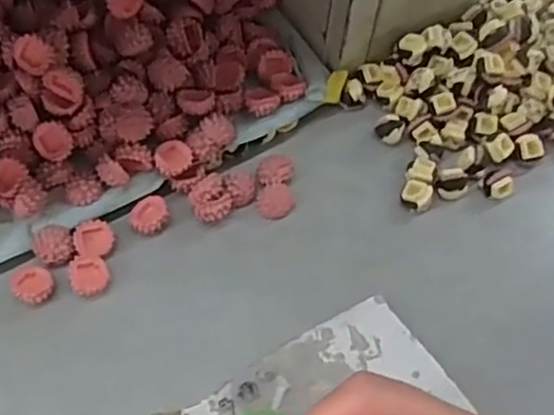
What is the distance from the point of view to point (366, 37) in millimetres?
375

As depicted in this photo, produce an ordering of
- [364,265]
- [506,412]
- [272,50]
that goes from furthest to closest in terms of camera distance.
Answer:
[272,50] → [364,265] → [506,412]

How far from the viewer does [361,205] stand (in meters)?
0.355

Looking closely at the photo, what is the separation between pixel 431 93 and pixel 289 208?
0.107 m

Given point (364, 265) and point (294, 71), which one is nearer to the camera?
point (364, 265)

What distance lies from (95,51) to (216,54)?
0.069m

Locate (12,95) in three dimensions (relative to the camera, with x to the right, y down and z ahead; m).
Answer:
(-0.134, -0.057, 0.327)

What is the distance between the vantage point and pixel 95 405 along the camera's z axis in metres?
0.297

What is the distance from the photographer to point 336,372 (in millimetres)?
303

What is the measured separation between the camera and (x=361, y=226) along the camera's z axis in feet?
1.141

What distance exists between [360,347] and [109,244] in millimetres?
134

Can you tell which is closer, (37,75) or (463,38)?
(37,75)

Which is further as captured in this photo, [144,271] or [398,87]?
[398,87]

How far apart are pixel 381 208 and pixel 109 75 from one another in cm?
16.3

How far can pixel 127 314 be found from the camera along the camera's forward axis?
317 millimetres

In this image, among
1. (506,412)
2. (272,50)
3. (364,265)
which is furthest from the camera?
(272,50)

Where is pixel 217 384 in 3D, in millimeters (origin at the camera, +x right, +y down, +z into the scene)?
(-27, 82, 302)

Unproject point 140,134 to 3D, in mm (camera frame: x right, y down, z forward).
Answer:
(-70, -37, 333)

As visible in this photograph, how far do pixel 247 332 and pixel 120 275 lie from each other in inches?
2.75

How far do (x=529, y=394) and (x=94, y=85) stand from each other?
265mm

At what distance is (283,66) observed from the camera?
376mm

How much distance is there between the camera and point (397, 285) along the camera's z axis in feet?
1.077

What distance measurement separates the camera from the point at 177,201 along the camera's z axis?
352 millimetres
